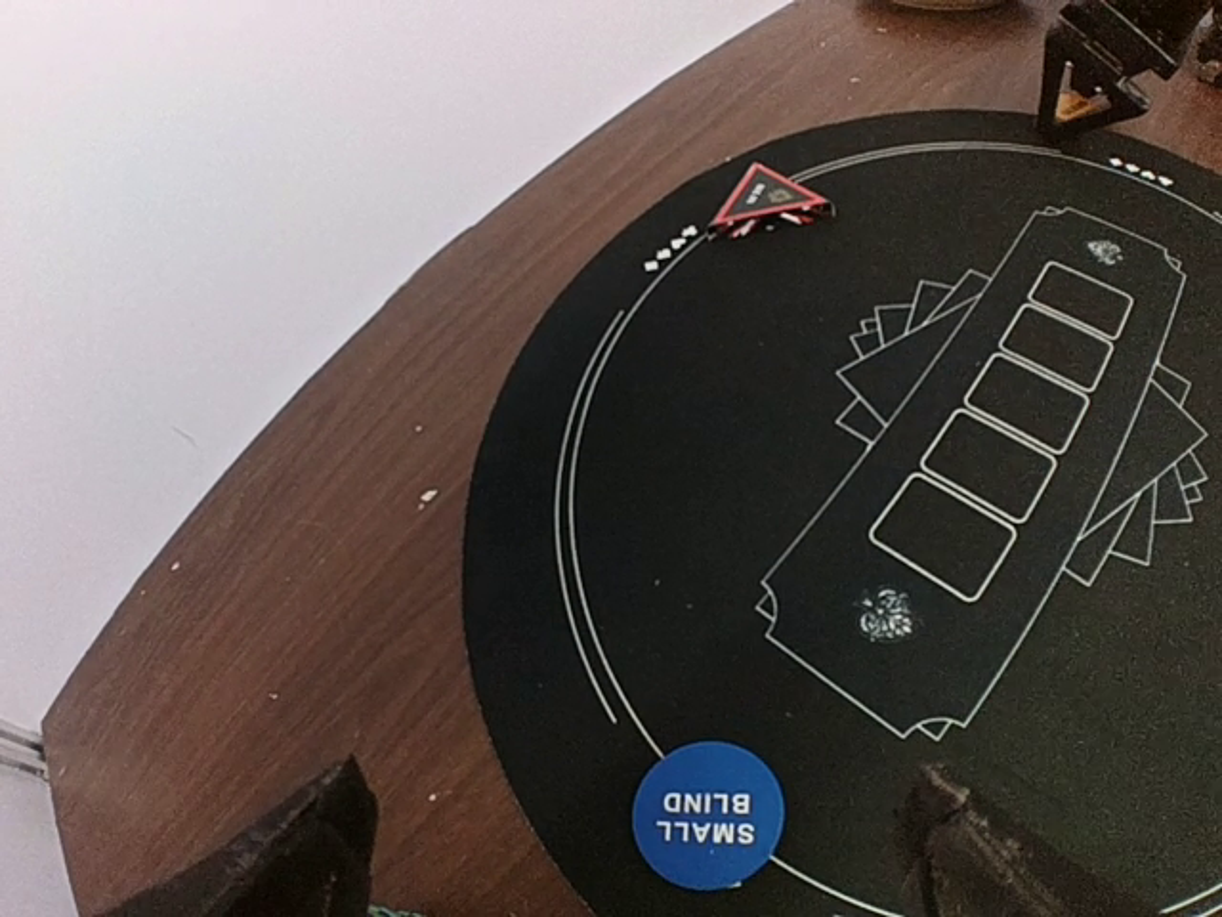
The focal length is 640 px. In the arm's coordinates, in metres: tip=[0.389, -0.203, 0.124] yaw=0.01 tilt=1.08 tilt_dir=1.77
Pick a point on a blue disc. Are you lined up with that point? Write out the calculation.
Blue disc: at (711, 803)
Where the gripper would land if lowered vertically: (750, 840)
Error right in the image ≈ -0.013 m
Error up in the image ≈ 0.013 m
Image right, in the arm's axes = (cos(yaw), sin(yaw)) = (cos(0.01), sin(0.01)) = (1.000, 0.010)
Image up, in the arm's axes = (-sin(yaw), cos(yaw)) = (-0.010, 1.000)
Move = error right × image right + error up × image up = -0.013 × (1.000, 0.010) + 0.013 × (-0.010, 1.000) = (-0.013, 0.013) m
Target = tip + move = (0.389, -0.203) + (-0.013, 0.013) = (0.376, -0.190) m
Distance to move = √((-0.013)² + 0.013²) = 0.018 m
Lined up (within 0.02 m)? 0.018 < 0.02, so yes
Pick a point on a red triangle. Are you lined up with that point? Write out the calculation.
Red triangle: at (753, 201)
Where the gripper would land if lowered vertically: (750, 840)
Error right in the image ≈ 0.036 m
Error up in the image ≈ 0.299 m
Image right, in the arm's axes = (cos(yaw), sin(yaw)) = (cos(0.01), sin(0.01)) = (1.000, 0.010)
Image up, in the arm's axes = (-sin(yaw), cos(yaw)) = (-0.010, 1.000)
Move = error right × image right + error up × image up = 0.036 × (1.000, 0.010) + 0.299 × (-0.010, 1.000) = (0.033, 0.299) m
Target = tip + move = (0.389, -0.203) + (0.033, 0.299) = (0.422, 0.096) m
Distance to move = √(0.033² + 0.299²) = 0.301 m
Lined up (within 0.02 m)? 0.301 ≥ 0.02, so no
